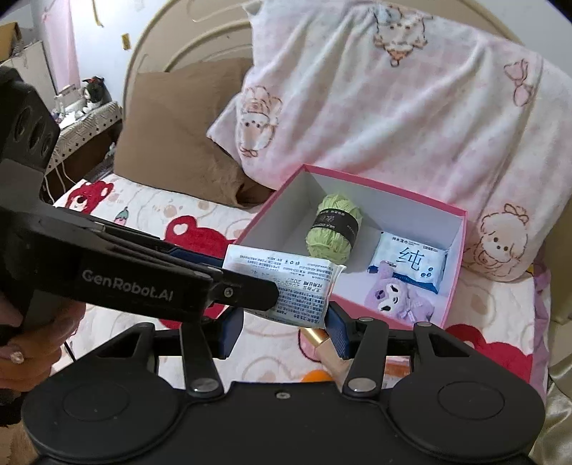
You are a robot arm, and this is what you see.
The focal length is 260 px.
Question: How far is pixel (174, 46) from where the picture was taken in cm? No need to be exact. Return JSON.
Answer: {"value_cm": 59}

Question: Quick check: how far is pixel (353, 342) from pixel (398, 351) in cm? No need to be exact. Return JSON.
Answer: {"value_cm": 2}

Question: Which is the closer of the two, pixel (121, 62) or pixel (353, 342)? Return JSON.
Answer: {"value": "pixel (353, 342)"}

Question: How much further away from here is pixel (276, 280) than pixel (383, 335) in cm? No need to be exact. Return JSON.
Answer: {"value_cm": 6}

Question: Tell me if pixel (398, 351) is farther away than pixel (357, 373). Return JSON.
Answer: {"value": true}

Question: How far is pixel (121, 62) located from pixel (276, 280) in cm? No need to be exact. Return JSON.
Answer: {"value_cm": 140}

